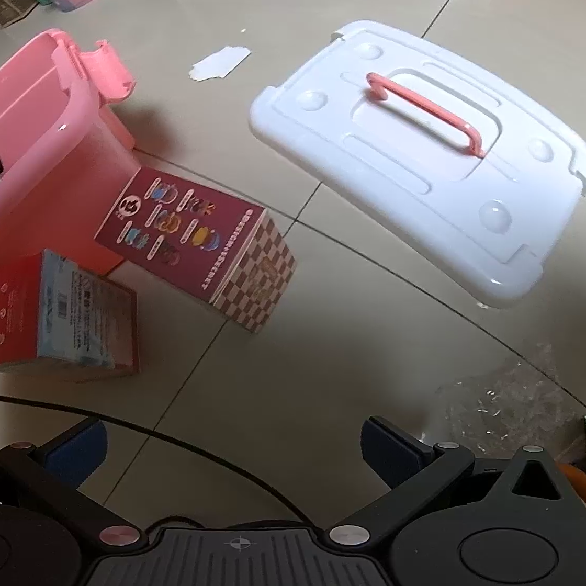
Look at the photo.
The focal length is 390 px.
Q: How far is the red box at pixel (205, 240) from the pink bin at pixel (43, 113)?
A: 10 inches
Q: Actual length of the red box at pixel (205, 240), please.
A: 5 inches
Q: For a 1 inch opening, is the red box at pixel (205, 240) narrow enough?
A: no
